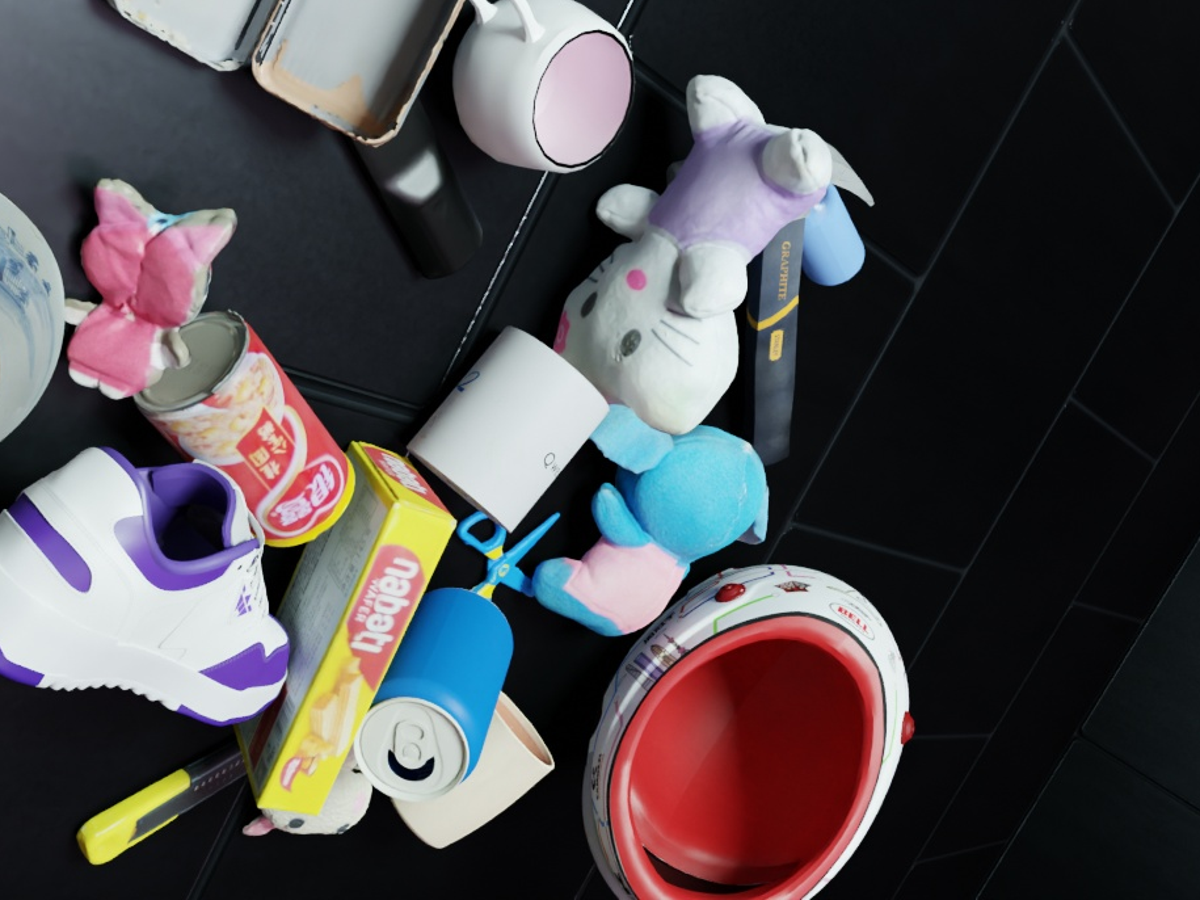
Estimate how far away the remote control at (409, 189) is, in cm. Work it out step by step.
Opposite edges: (394, 137), (459, 269)
True size across the view ~ 7.9 cm
Size in the image = sqrt((459 - 394)**2 + (269 - 137)**2) = 147 px
Focal length ~ 1200 px
Distance = focal length * true size / size in the image = 1200 * 7.9 / 147 = 64.5 cm
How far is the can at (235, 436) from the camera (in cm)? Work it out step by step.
Opposite edges: (181, 331), (347, 505)
True size across the view ~ 12.4 cm
Size in the image = sqrt((347 - 181)**2 + (505 - 331)**2) = 240 px
Distance = focal length * true size / size in the image = 1200 * 12.4 / 240 = 62.0 cm
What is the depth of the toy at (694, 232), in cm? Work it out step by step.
Opposite edges: (757, 105), (603, 397)
True size across the view ~ 20.3 cm
Size in the image = sqrt((757 - 603)**2 + (397 - 105)**2) = 330 px
Distance = focal length * true size / size in the image = 1200 * 20.3 / 330 = 73.8 cm
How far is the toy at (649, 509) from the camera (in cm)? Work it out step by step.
Opposite edges: (704, 425), (613, 636)
True size across the view ~ 17.0 cm
Size in the image = sqrt((704 - 613)**2 + (636 - 425)**2) = 230 px
Distance = focal length * true size / size in the image = 1200 * 17.0 / 230 = 88.7 cm
